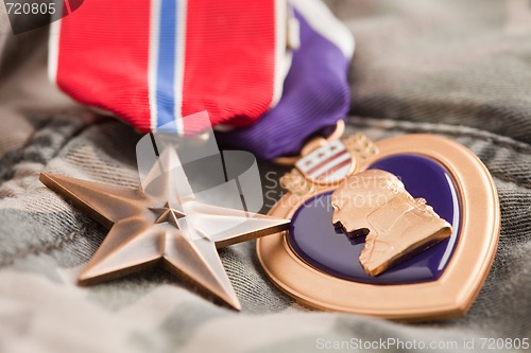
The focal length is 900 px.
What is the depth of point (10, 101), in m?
0.163
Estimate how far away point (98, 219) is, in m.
0.130
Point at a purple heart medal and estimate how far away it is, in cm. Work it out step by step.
Location: (384, 227)
Edges: (257, 242), (499, 218)
Size in the image = √((499 − 257)² + (242 − 218)²) = 243 px
Actual size ≈ 3.5 cm
Distance = focal length × actual size ÷ size in the image = 900 × 3.5 ÷ 243 = 13.0 cm
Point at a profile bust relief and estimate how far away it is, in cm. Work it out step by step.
Location: (386, 219)
Edges: (336, 189), (429, 246)
Size in the image = √((429 − 336)² + (246 − 189)²) = 109 px
Actual size ≈ 1.5 cm
Distance = focal length × actual size ÷ size in the image = 900 × 1.5 ÷ 109 = 12.4 cm
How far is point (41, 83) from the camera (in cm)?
16.4
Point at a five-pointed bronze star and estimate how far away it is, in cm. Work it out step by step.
Location: (161, 227)
Edges: (40, 180), (287, 227)
Size in the image = √((287 − 40)² + (227 − 180)²) = 251 px
Actual size ≈ 3.6 cm
Distance = focal length × actual size ÷ size in the image = 900 × 3.6 ÷ 251 = 12.9 cm
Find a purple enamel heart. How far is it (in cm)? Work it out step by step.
Location: (346, 250)
Edges: (297, 252), (457, 201)
Size in the image = √((457 − 297)² + (252 − 201)²) = 168 px
Actual size ≈ 2.4 cm
Distance = focal length × actual size ÷ size in the image = 900 × 2.4 ÷ 168 = 12.9 cm
